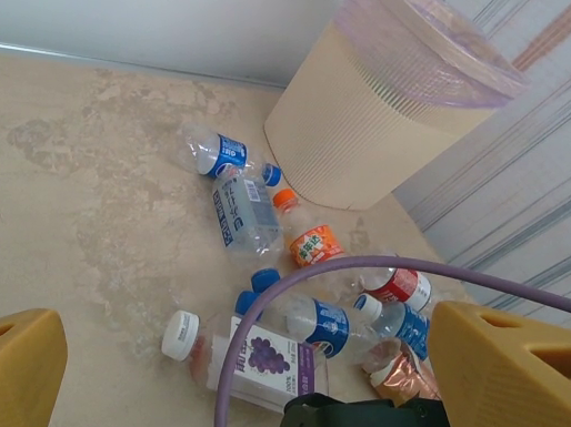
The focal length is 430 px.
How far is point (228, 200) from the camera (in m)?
0.522
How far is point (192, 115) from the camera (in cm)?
66.7
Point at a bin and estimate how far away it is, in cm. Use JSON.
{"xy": [377, 123], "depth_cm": 56.8}
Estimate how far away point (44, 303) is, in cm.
36.3
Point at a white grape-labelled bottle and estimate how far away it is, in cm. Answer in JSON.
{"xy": [259, 362], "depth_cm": 38.4}
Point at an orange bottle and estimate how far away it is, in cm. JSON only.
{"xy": [310, 241], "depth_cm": 52.7}
